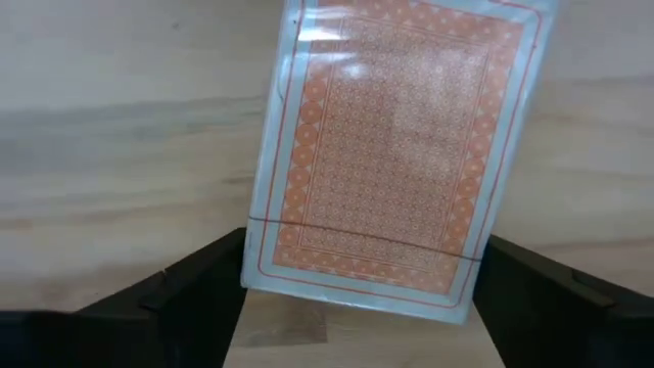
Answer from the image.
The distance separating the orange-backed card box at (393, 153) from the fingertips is 0.04 metres.
